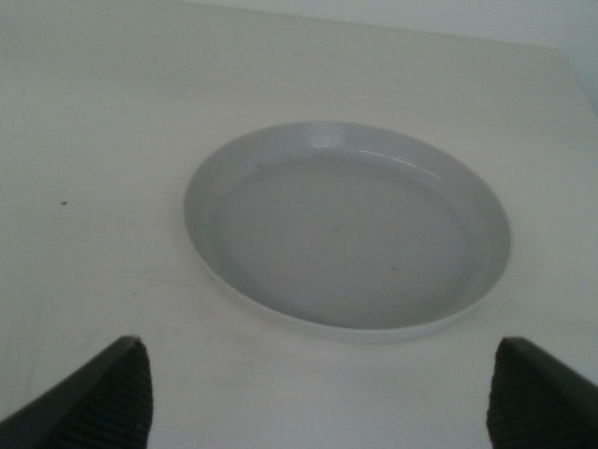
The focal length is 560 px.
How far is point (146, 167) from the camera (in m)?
0.36
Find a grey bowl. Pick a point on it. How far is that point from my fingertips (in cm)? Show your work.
Where the fingertips would meet: at (321, 379), depth ≈ 11.9 cm
Grey bowl: at (348, 225), depth ≈ 33.1 cm
Forward = object depth - fingertip depth = 33.1 - 11.9 = 21.2 cm
Right of the fingertips ≈ 2.9 cm
Down from the fingertips ≈ -3.3 cm
Total distance = √(forward² + right² + down²) = √(21.2² + 2.9² + (-3.3)²) = 21.7 cm
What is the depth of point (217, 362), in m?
0.25
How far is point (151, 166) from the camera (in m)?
0.37
